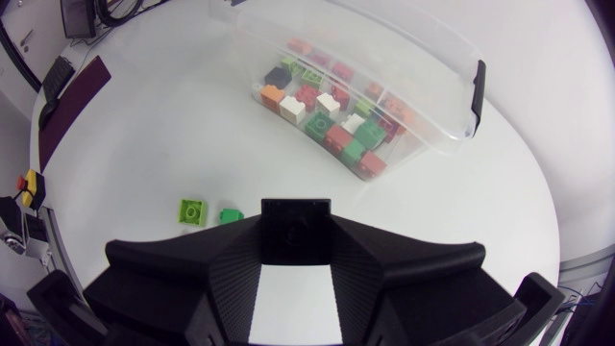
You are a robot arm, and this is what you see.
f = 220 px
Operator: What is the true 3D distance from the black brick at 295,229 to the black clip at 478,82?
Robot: Approx. 195 millimetres
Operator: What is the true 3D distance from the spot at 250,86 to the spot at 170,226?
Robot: Approx. 234 millimetres
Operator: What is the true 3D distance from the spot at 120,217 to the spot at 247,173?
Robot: Approx. 224 millimetres
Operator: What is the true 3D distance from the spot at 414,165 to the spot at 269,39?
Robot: Approx. 269 millimetres
